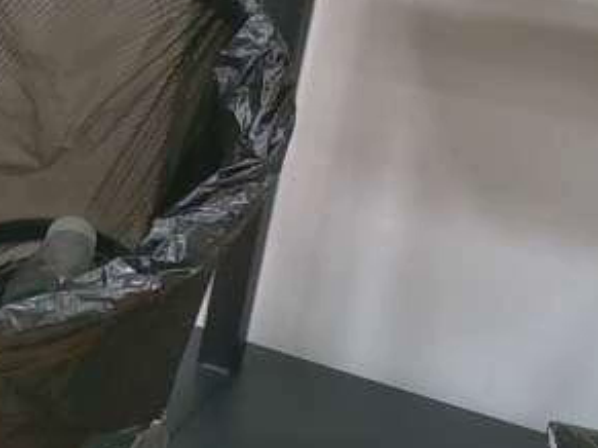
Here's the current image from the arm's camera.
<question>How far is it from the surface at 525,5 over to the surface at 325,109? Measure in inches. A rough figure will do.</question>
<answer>10 inches</answer>
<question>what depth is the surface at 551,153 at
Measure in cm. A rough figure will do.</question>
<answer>86 centimeters</answer>
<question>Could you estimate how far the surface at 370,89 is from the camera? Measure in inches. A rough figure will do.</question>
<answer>36 inches</answer>
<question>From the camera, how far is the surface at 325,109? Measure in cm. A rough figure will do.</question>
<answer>93 centimeters</answer>
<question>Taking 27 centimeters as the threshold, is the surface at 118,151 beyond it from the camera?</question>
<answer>yes</answer>
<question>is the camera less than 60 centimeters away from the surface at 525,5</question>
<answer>no</answer>
